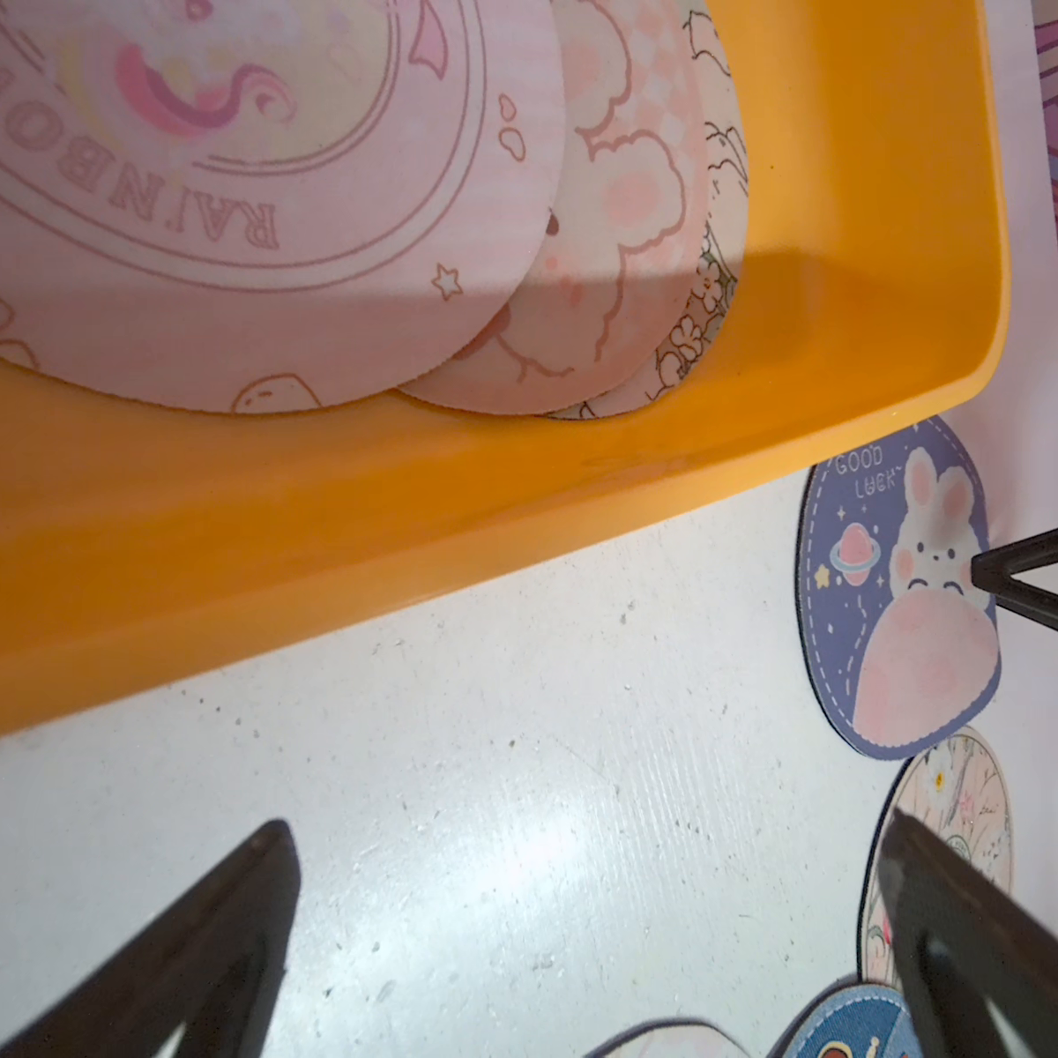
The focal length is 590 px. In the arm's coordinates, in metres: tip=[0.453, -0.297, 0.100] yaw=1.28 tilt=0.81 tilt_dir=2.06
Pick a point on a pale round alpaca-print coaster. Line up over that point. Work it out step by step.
Pale round alpaca-print coaster: at (242, 196)
Where the gripper would land: (404, 739)
Error right in the image ≈ -0.043 m
Error up in the image ≈ 0.119 m
Image right, in the arm's axes = (cos(yaw), sin(yaw)) = (cos(1.28), sin(1.28)) = (0.287, 0.958)
Image up, in the arm's axes = (-sin(yaw), cos(yaw)) = (-0.958, 0.287)
Move = error right × image right + error up × image up = -0.043 × (0.287, 0.958) + 0.119 × (-0.958, 0.287) = (-0.126, -0.007) m
New position = tip + move = (0.453, -0.297) + (-0.126, -0.007) = (0.327, -0.304) m
Length of the move = √((-0.126)² + (-0.007)²) = 0.126 m
Lined up to begin with (within 0.02 m)? 0.126 ≥ 0.02, so no
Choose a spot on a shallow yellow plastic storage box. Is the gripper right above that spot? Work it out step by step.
Shallow yellow plastic storage box: at (12, 545)
Where the gripper would land: (404, 739)
Error right in the image ≈ -0.078 m
Error up in the image ≈ 0.047 m
Image right, in the arm's axes = (cos(yaw), sin(yaw)) = (cos(1.28), sin(1.28)) = (0.287, 0.958)
Image up, in the arm's axes = (-sin(yaw), cos(yaw)) = (-0.958, 0.287)
Move = error right × image right + error up × image up = -0.078 × (0.287, 0.958) + 0.047 × (-0.958, 0.287) = (-0.067, -0.061) m
New position = tip + move = (0.453, -0.297) + (-0.067, -0.061) = (0.386, -0.358) m
Length of the move = √((-0.067)² + (-0.061)²) = 0.091 m
Lined up (within 0.02 m)? 0.091 ≥ 0.02, so no
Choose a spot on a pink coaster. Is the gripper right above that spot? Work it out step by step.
Pink coaster: at (671, 361)
Where the gripper would land: (404, 739)
Error right in the image ≈ 0.089 m
Error up in the image ≈ 0.109 m
Image right, in the arm's axes = (cos(yaw), sin(yaw)) = (cos(1.28), sin(1.28)) = (0.287, 0.958)
Image up, in the arm's axes = (-sin(yaw), cos(yaw)) = (-0.958, 0.287)
Move = error right × image right + error up × image up = 0.089 × (0.287, 0.958) + 0.109 × (-0.958, 0.287) = (-0.079, 0.117) m
New position = tip + move = (0.453, -0.297) + (-0.079, 0.117) = (0.374, -0.180) m
Length of the move = √((-0.079)² + 0.117²) = 0.141 m
Lined up (within 0.02 m)? 0.141 ≥ 0.02, so no
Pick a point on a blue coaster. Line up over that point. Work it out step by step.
Blue coaster: at (894, 611)
Where the gripper would land: (404, 739)
Error right in the image ≈ 0.255 m
Error up in the image ≈ 0.020 m
Image right, in the arm's axes = (cos(yaw), sin(yaw)) = (cos(1.28), sin(1.28)) = (0.287, 0.958)
Image up, in the arm's axes = (-sin(yaw), cos(yaw)) = (-0.958, 0.287)
Move = error right × image right + error up × image up = 0.255 × (0.287, 0.958) + 0.020 × (-0.958, 0.287) = (0.054, 0.250) m
New position = tip + move = (0.453, -0.297) + (0.054, 0.250) = (0.507, -0.047) m
Length of the move = √(0.054² + 0.250²) = 0.256 m
Lined up to begin with (within 0.02 m)? 0.256 ≥ 0.02, so no
